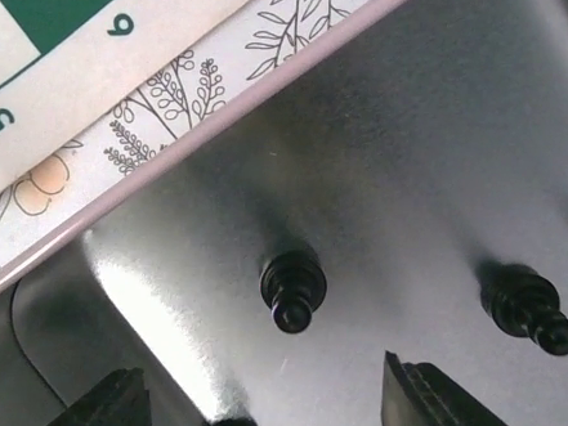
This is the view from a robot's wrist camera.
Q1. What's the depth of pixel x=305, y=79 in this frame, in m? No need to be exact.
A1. 0.13 m, roughly.

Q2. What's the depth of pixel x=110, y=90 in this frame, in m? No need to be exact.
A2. 0.13 m, roughly.

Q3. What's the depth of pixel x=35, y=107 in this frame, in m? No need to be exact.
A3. 0.13 m, roughly.

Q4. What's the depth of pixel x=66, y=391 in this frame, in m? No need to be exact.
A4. 0.14 m, roughly.

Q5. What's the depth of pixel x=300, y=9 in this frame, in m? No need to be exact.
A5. 0.13 m, roughly.

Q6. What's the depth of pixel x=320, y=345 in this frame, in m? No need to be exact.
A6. 0.14 m, roughly.

